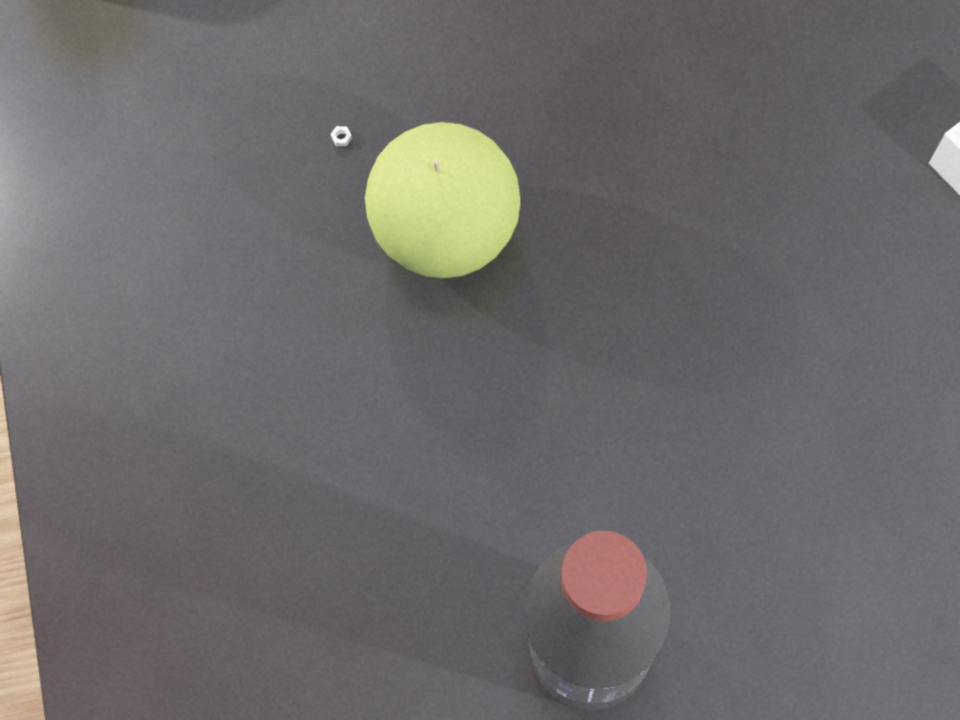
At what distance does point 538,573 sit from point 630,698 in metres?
0.15

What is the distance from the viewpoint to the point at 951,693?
0.73m

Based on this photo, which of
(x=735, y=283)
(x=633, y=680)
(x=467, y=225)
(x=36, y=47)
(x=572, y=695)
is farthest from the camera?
(x=36, y=47)

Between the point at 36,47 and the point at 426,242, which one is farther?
the point at 36,47

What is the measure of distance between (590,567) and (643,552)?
23.8 cm

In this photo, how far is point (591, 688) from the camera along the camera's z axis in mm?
625

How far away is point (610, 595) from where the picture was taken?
0.52 m

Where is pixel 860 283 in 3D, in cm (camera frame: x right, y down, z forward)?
(20.5, -4.1, 79.5)

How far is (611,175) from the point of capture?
822 millimetres

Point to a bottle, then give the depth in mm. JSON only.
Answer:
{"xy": [596, 620], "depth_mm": 535}

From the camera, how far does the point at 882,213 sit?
80.7 cm

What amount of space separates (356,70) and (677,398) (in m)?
0.27

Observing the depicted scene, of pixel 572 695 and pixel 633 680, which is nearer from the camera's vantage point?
pixel 633 680

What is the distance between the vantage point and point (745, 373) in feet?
2.57

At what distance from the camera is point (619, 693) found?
26.34 inches

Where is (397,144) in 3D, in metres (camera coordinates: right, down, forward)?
(-0.043, -0.111, 0.762)

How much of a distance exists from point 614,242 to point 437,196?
11.8 centimetres

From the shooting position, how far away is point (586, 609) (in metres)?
0.52
